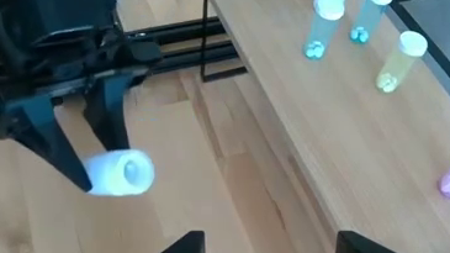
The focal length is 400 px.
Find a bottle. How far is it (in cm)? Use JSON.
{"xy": [411, 49], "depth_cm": 36.5}
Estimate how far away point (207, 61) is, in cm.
60.0
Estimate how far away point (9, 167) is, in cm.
48.7
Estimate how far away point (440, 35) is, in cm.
210.4
